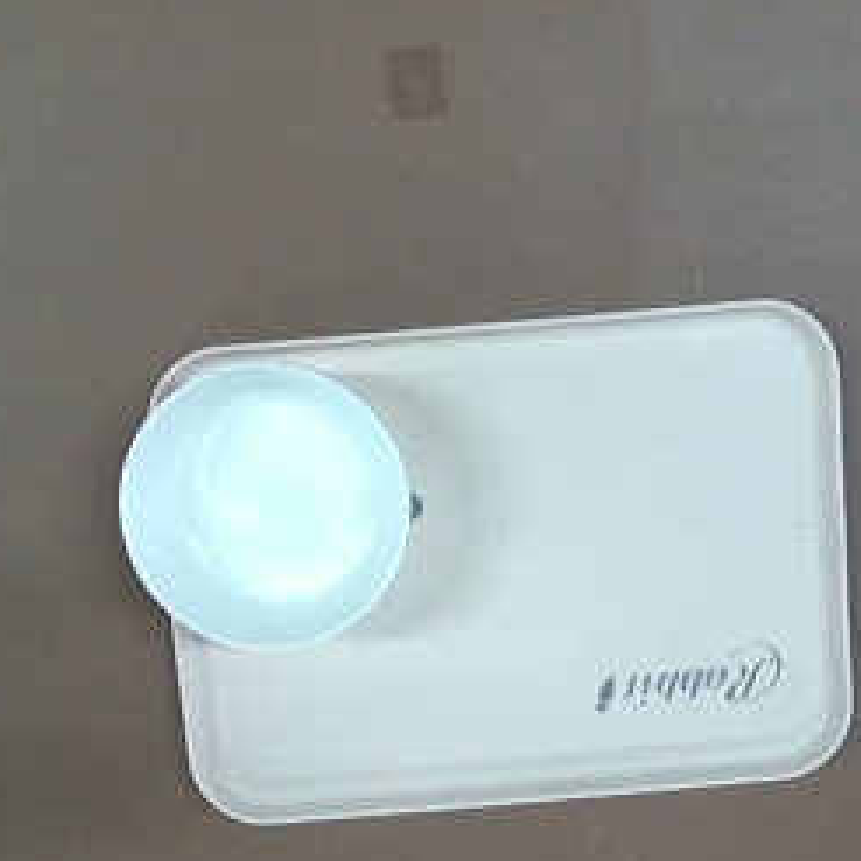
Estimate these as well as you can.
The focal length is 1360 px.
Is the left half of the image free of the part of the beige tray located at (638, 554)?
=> yes
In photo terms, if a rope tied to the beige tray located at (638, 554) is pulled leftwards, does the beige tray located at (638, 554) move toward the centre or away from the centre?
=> toward the centre
